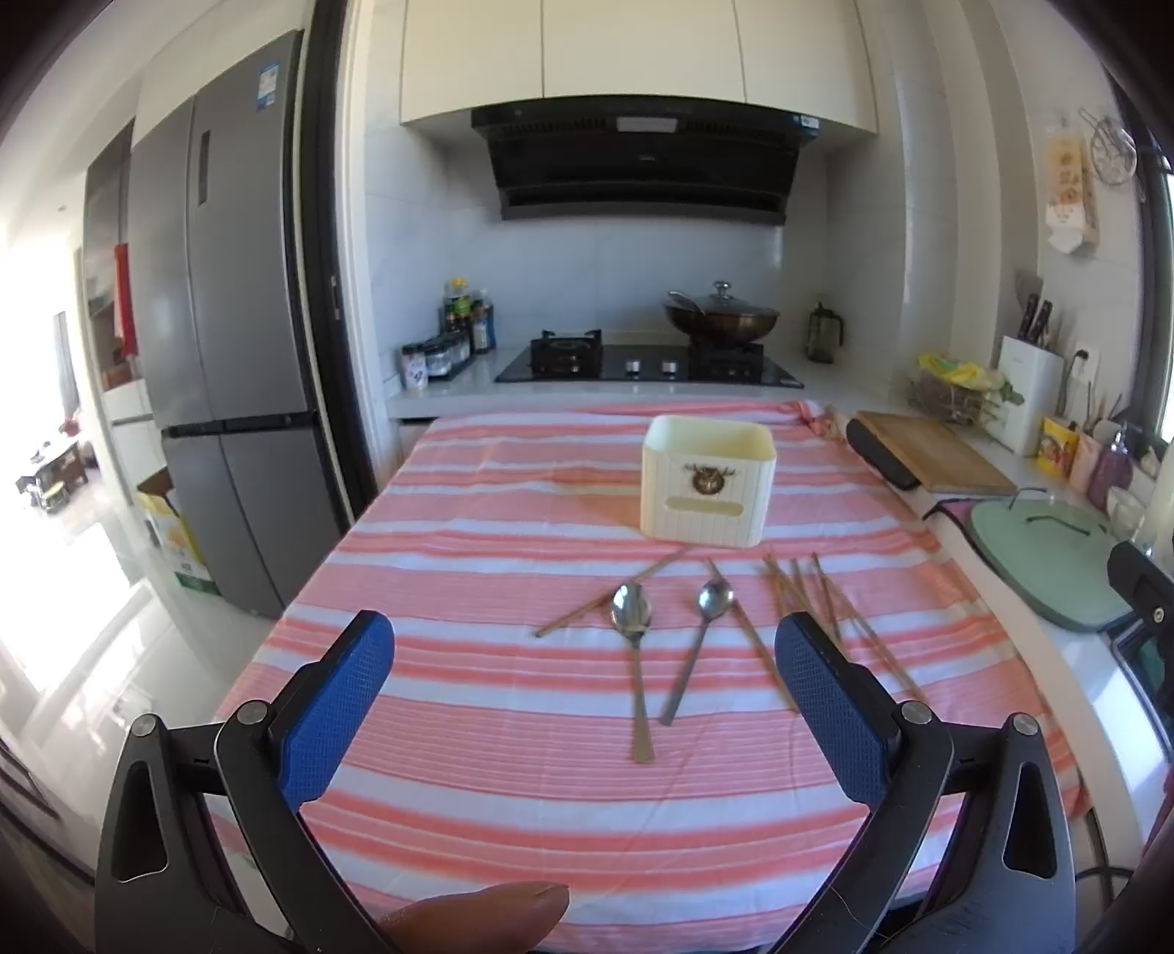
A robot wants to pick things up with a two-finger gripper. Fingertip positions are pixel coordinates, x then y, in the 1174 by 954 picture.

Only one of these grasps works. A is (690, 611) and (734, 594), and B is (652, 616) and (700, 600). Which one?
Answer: A

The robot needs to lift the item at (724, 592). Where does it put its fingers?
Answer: [[689, 598], [740, 607]]

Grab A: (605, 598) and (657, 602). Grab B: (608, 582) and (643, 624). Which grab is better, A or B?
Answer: A

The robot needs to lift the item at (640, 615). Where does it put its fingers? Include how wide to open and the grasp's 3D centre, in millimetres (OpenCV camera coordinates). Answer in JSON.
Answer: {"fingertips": [[605, 600], [664, 613]], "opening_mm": 65, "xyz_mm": [53, 125, 456]}

